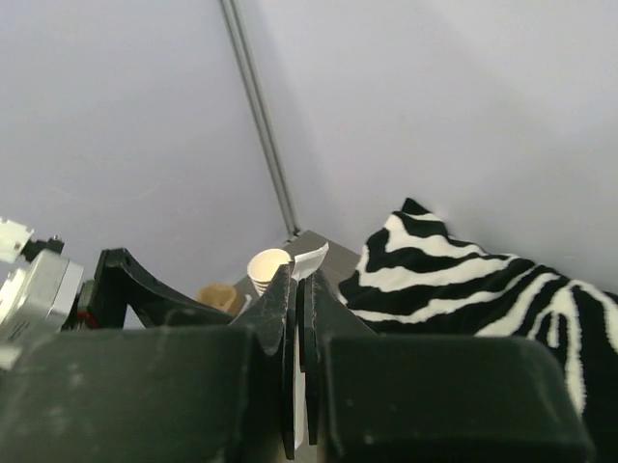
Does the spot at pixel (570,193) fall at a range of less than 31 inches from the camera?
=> Yes.
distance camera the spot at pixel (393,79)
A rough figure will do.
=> Depth: 24 inches.
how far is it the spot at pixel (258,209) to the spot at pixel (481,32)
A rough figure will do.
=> Estimated: 27 inches.
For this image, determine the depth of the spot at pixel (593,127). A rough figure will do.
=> Around 17 inches.
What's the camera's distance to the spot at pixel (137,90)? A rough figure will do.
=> Estimated at 28 inches.
